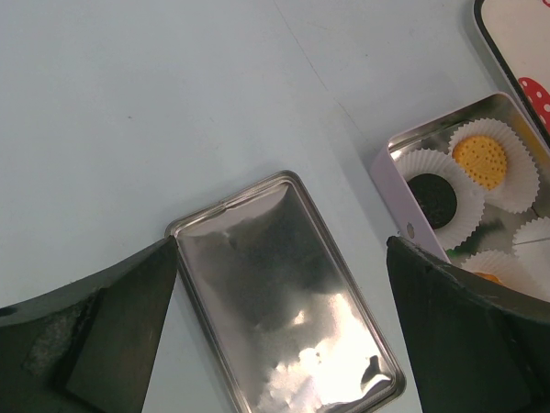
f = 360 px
From the lens, the tin lid at column 291, row 303 is about 27.8 cm away.
The spot at pixel column 166, row 341 has a depth from the camera of 27.1 cm.
Along the camera's viewing axis, the orange cookie at column 481, row 160 is 29.3 cm out.
The camera sees the black cookie at column 435, row 197 at a depth of 29.0 cm.
The Euclidean distance from the tin lid at column 291, row 303 to the orange cookie at column 481, row 160 measures 19.7 cm.
From the viewpoint of this photo, the spot at pixel column 137, row 162 is 30.8 cm away.
